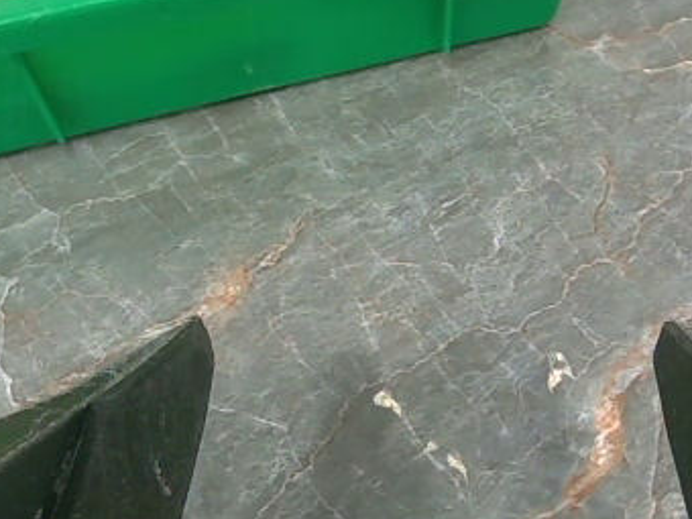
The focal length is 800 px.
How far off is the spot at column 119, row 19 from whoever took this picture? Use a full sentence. Seen from the camera, the spot at column 119, row 19 lies at a depth of 21.4 centimeters.
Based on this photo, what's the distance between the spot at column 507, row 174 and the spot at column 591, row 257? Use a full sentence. The real-world distance between the spot at column 507, row 174 and the spot at column 591, row 257 is approximately 3.9 centimeters.
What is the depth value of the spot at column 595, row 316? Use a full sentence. In this image, the depth of the spot at column 595, row 316 is roughly 22.1 centimeters.
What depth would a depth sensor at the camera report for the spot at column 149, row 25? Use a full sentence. Judging by eye, the spot at column 149, row 25 is 22.3 centimeters from the camera.
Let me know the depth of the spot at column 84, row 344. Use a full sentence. Judging by eye, the spot at column 84, row 344 is 22.8 centimeters from the camera.
